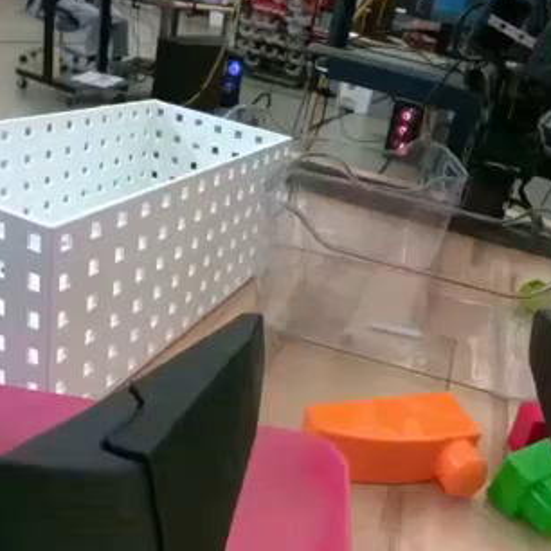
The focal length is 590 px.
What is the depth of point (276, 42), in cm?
397.7
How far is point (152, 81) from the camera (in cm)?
392.3
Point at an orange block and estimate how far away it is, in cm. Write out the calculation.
Position in the image: (406, 436)
Endpoints: (395, 397), (395, 483)
Apparent size = 483 - 397 = 86 px
Actual size ≈ 4.6 cm
Distance = focal length * actual size / apparent size = 590 * 4.6 / 86 = 31.6 cm
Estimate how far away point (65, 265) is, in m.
0.27
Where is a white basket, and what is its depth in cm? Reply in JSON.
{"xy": [42, 238], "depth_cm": 25.9}
